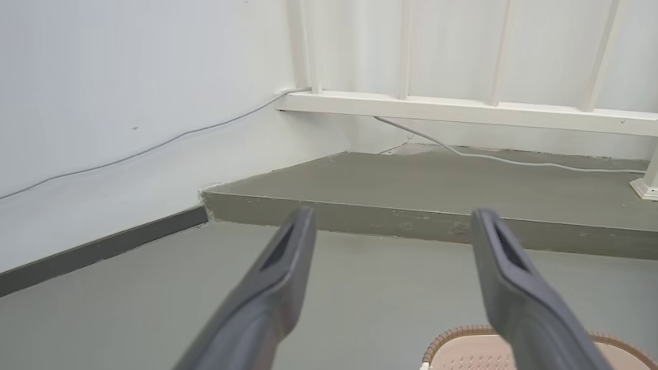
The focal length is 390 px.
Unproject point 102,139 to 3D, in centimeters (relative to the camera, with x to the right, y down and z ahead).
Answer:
(-37.4, -7.6, 68.7)

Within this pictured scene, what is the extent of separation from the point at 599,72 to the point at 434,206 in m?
0.390

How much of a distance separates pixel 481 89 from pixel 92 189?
0.830 m

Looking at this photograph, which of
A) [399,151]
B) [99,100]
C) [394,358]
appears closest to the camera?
[394,358]

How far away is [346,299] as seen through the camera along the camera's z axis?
651 mm

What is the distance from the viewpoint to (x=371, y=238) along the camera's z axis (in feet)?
2.556

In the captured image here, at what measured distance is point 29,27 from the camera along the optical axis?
1.881 feet

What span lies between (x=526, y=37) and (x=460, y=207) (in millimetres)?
428

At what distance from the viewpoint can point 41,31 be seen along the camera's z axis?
58.2 centimetres

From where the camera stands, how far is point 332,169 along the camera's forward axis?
2.942 feet

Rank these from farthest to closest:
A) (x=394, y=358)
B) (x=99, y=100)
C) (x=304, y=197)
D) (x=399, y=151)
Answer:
(x=399, y=151)
(x=304, y=197)
(x=99, y=100)
(x=394, y=358)

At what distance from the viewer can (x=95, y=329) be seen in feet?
2.076

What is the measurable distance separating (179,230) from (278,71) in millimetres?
382

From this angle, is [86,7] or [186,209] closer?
[86,7]

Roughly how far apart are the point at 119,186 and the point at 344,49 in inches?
20.09

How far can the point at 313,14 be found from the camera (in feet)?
2.428

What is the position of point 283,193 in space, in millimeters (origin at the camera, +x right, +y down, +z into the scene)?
(-93, 17, 810)

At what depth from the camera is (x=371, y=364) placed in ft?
1.799

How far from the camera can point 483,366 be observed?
449 mm

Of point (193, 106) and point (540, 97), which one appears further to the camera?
point (540, 97)

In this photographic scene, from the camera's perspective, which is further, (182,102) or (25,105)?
(182,102)

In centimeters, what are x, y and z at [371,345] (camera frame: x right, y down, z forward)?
(6.3, 24.2, 57.3)

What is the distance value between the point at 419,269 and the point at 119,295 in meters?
0.519
